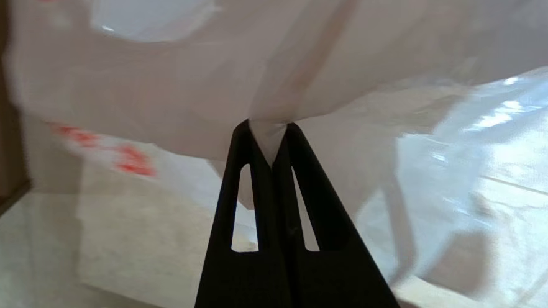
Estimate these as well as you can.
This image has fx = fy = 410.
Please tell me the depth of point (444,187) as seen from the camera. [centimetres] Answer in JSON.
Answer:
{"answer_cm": 43.2}
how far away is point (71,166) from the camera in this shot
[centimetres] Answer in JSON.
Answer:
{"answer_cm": 48.8}
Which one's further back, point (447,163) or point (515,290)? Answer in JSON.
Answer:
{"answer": "point (515,290)"}
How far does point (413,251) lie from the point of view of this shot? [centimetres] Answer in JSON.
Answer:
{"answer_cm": 48.8}
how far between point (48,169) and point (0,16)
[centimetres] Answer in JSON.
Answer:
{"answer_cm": 19.7}
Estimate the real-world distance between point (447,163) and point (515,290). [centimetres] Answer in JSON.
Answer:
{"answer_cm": 21.3}
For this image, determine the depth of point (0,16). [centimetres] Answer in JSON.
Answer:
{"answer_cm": 37.3}
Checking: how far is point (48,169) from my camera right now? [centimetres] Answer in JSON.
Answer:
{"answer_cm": 49.1}
